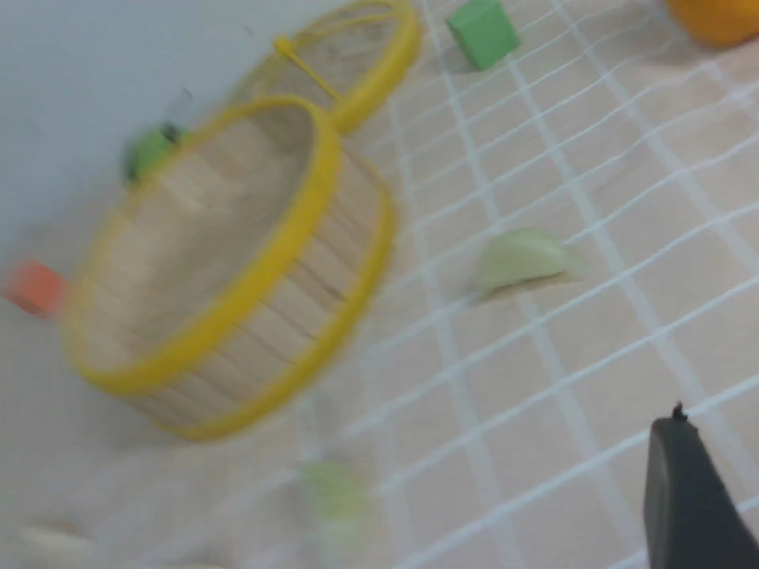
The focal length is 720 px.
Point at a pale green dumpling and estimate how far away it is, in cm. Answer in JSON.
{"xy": [524, 255], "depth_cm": 33.9}
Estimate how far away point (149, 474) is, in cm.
44.8
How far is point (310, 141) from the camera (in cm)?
49.1
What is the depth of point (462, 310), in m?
0.365
